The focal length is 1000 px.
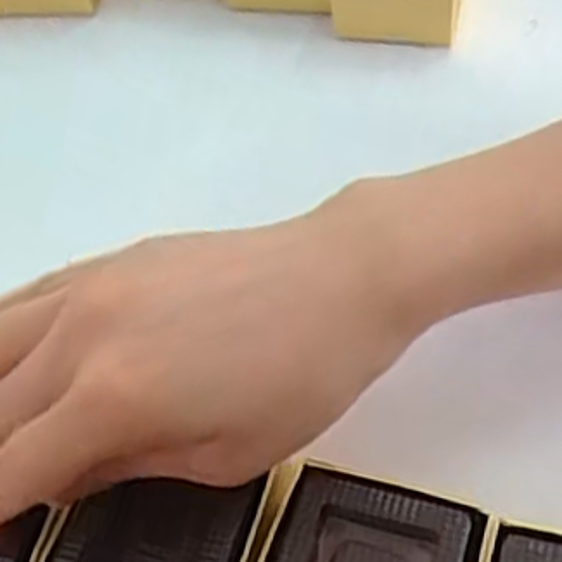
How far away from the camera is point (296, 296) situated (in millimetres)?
262

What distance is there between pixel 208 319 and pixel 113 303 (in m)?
0.028

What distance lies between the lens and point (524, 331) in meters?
0.344

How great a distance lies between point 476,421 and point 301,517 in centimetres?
7.2

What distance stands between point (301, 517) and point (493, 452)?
7.1cm

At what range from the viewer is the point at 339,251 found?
26.8cm

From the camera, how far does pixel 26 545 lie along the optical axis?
0.944ft

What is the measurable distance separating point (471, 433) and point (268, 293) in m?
0.099

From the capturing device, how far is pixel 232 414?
0.258m

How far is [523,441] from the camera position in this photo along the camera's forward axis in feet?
1.053

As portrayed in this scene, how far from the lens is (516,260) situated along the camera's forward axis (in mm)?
282

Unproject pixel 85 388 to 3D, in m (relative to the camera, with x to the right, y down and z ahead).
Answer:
(-0.049, 0.027, 0.257)

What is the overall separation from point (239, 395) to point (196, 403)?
11mm

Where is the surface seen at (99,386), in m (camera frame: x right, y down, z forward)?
(-0.045, 0.026, 0.255)

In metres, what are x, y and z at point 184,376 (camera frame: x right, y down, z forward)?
(-0.024, 0.024, 0.254)

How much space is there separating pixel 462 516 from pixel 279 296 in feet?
0.267

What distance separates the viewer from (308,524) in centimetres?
28.5

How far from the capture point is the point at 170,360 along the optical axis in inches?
10.02
